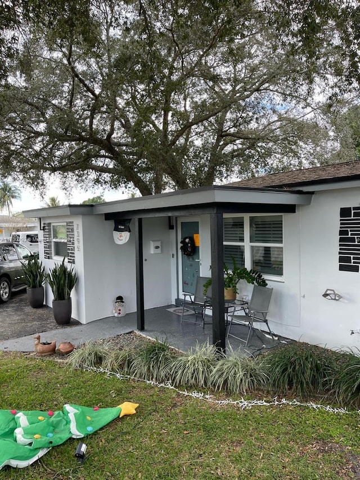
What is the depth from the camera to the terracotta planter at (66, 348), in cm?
553.1
